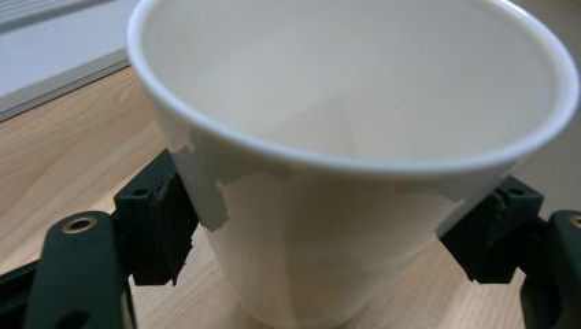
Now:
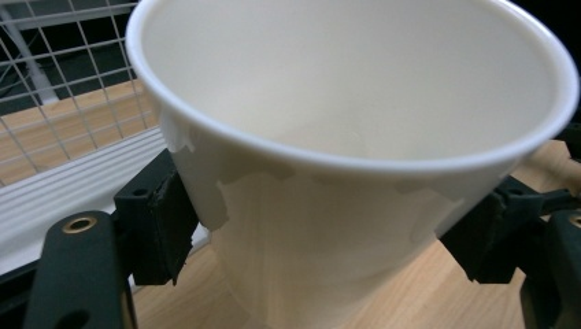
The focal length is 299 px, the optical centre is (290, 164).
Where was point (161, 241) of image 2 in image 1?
on the gripper
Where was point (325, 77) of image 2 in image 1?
out of view
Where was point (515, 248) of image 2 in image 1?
on the gripper
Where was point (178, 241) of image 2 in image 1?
on the gripper
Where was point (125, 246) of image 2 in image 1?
on the gripper
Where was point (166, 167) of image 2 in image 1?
on the gripper
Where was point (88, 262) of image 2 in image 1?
on the gripper
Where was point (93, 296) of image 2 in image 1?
on the gripper
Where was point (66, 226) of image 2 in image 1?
on the gripper
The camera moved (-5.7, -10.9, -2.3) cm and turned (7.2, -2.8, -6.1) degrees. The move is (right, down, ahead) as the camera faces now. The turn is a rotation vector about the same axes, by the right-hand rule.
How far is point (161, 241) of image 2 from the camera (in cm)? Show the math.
Same point in image 1: it moves with the camera, so can't triangulate
Depth ≈ 7.3 cm
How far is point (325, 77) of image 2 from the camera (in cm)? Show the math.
Same point in image 1: out of view, so can't triangulate
Depth ≈ 11.0 cm
